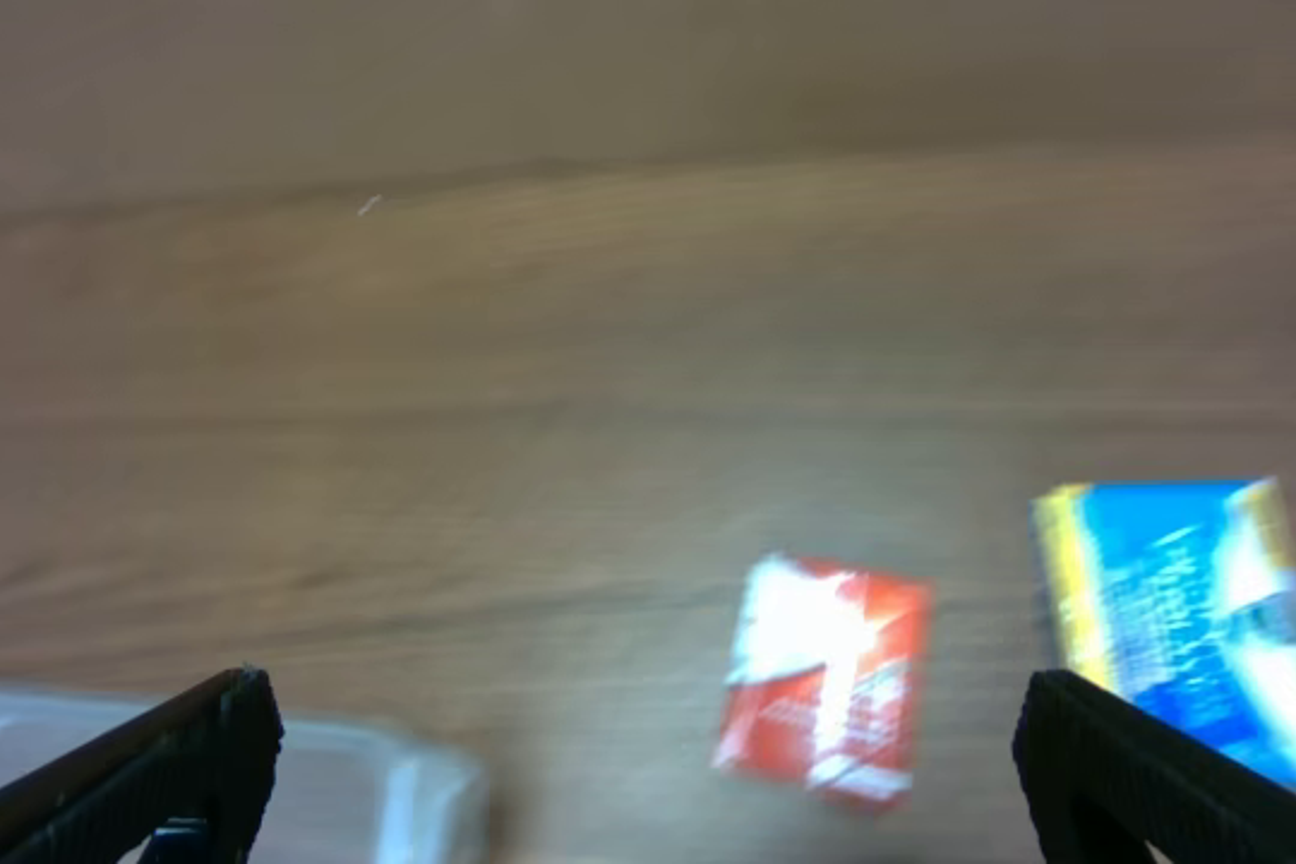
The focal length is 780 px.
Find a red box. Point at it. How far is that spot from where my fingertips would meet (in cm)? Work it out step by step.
Where the fingertips would meet: at (634, 714), depth ≈ 9.5 cm
Red box: at (817, 733), depth ≈ 30.6 cm
Ahead = object depth - fingertip depth = 30.6 - 9.5 = 21.1 cm
Right of the fingertips ≈ 7.2 cm
Down from the fingertips ≈ 8.5 cm
Distance = √(ahead² + right² + down²) = √(21.1² + 7.2² + 8.5²) = 23.9 cm
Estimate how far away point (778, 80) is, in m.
0.406
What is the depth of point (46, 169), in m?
0.509
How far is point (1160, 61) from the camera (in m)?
0.374
